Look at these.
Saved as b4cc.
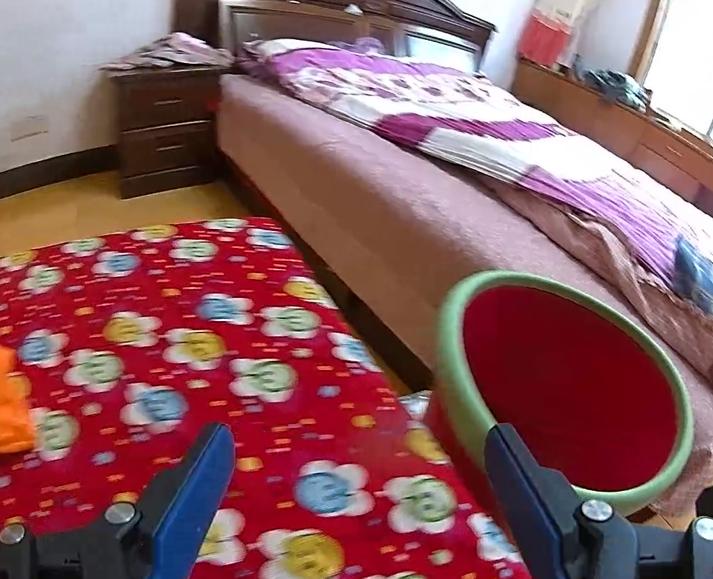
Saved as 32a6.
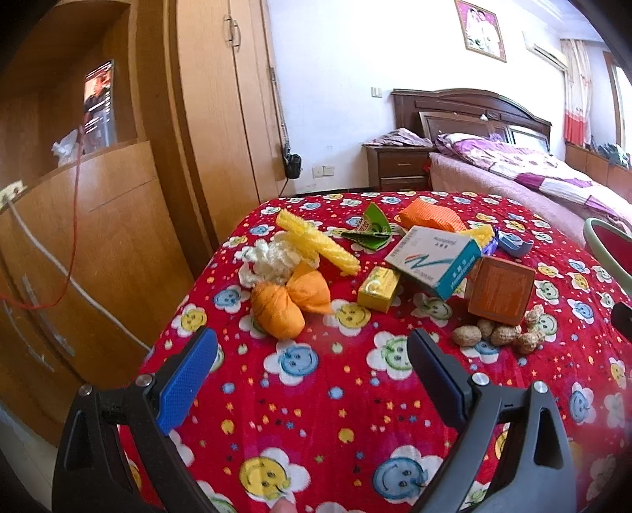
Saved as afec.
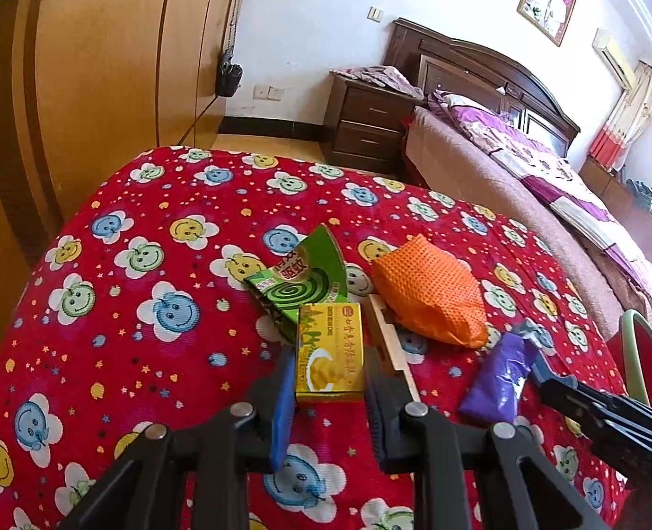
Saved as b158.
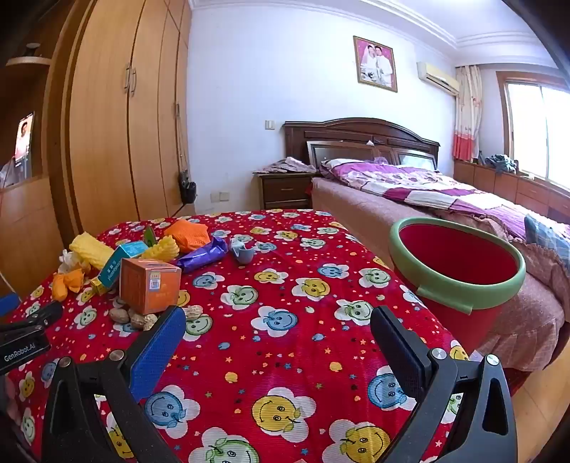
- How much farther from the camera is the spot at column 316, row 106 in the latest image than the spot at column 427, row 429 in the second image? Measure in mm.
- 1742 millimetres.
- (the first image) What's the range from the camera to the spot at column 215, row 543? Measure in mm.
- Approximately 166 millimetres.
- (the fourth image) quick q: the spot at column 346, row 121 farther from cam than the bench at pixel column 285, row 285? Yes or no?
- Yes.
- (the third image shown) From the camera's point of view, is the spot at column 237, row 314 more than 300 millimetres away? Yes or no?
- No.
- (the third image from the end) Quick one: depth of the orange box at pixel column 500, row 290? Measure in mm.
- Approximately 135 millimetres.
